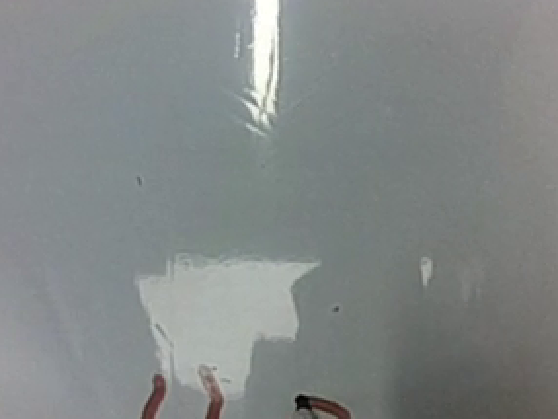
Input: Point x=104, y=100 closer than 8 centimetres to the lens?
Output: no
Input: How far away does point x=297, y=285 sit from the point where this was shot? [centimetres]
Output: 14.7
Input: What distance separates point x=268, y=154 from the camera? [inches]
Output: 5.8
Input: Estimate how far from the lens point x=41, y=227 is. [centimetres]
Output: 15.5
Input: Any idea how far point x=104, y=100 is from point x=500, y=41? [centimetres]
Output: 9.1
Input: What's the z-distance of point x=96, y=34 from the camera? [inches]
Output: 6.0
